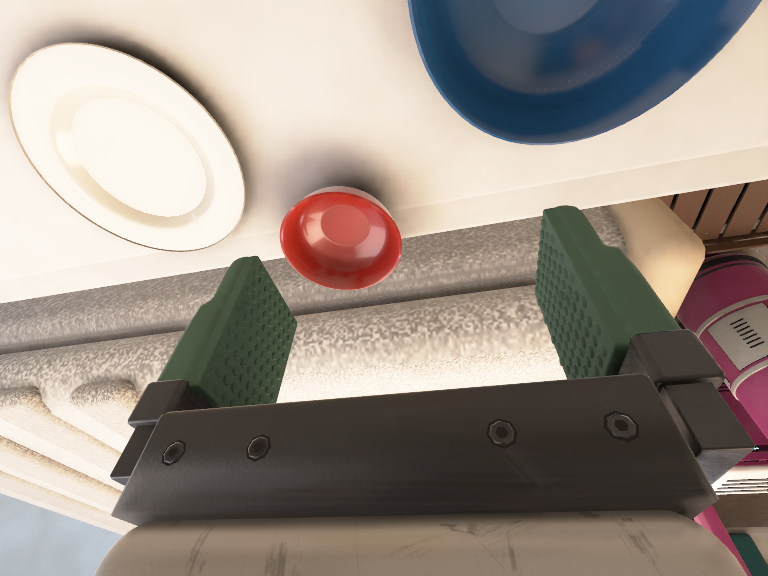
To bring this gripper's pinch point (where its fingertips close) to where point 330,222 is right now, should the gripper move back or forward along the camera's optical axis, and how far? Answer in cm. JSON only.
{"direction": "forward", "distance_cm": 15.8}

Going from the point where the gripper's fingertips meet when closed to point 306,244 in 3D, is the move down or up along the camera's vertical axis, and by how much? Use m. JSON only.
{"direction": "up", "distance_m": 0.031}

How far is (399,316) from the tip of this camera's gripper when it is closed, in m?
0.487

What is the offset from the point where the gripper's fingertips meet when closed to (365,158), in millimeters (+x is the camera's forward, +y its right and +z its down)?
(127, -19, -88)

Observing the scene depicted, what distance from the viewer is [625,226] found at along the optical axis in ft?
1.993

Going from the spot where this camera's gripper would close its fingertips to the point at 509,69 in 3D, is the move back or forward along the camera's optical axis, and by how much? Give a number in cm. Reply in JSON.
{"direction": "forward", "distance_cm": 7.3}

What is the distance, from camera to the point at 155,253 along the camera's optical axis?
32.8cm

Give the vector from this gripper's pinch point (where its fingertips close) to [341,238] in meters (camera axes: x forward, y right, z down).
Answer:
(0.169, -0.042, -0.036)

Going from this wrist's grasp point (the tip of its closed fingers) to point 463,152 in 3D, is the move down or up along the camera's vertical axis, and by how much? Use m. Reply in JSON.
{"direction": "up", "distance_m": 0.091}

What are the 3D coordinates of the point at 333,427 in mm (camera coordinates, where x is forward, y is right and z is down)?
(66, -9, 25)

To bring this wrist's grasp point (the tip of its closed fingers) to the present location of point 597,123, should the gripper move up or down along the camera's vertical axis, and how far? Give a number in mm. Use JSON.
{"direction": "up", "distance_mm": 82}

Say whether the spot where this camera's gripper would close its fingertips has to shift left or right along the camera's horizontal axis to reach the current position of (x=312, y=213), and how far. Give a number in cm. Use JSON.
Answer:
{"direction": "left", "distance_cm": 6.2}

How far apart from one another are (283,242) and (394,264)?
0.283 ft

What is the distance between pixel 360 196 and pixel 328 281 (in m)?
0.088

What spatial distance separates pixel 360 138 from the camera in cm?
24.9

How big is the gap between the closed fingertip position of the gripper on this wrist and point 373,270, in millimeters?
171

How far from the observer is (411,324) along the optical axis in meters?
0.602

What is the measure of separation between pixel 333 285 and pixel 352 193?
0.290ft

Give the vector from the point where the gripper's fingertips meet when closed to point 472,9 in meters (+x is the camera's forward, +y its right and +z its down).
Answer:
(0.057, 0.040, -0.141)

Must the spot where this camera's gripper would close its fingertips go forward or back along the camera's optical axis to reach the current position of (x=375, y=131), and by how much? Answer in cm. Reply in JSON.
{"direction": "forward", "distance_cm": 11.4}
